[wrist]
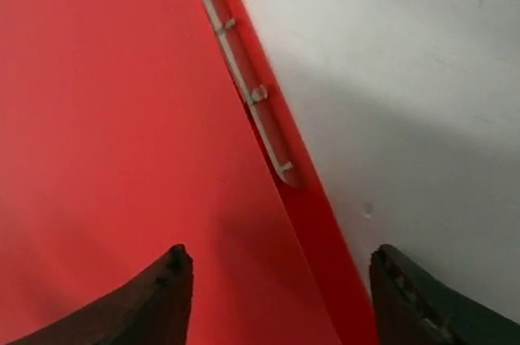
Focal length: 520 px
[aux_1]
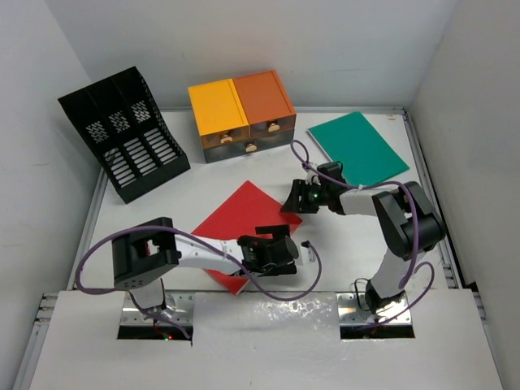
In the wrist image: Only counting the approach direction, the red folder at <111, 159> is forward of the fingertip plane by 64 millimeters.
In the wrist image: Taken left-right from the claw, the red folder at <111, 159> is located 69 millimeters left.
